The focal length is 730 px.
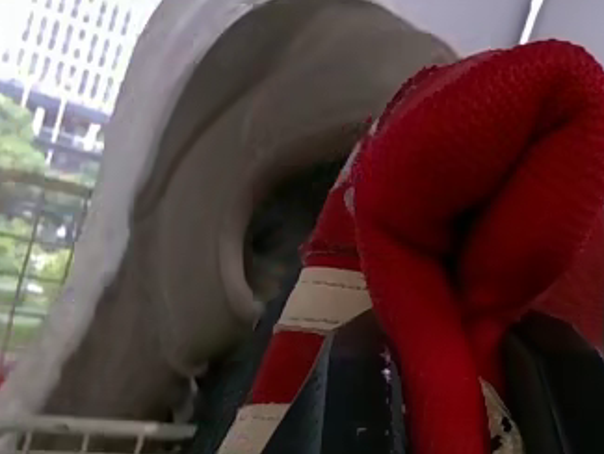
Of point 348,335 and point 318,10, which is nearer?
point 348,335

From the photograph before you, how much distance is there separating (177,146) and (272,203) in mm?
24

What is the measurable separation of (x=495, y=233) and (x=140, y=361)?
0.322 ft

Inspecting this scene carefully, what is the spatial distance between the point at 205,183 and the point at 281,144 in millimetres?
17

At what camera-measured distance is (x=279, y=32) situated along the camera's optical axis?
0.160m

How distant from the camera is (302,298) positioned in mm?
97

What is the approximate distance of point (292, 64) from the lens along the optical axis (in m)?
0.148

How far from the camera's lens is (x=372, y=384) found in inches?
2.80

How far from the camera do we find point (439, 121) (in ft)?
0.240

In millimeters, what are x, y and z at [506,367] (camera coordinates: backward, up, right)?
(-79, -15, 23)

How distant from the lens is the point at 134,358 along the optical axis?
15.6cm

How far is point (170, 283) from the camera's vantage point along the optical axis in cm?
14.8

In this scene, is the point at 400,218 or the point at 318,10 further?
the point at 318,10

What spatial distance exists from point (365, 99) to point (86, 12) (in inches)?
32.05

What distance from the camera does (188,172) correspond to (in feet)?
0.500

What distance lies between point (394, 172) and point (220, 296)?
72 mm

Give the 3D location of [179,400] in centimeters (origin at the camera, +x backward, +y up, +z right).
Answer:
(-15.5, -3.6, -2.5)

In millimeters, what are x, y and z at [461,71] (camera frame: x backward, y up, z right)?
(-77, 16, 17)

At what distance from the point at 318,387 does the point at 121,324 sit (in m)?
0.095

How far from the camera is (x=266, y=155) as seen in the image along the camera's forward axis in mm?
143

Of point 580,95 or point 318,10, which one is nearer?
point 580,95
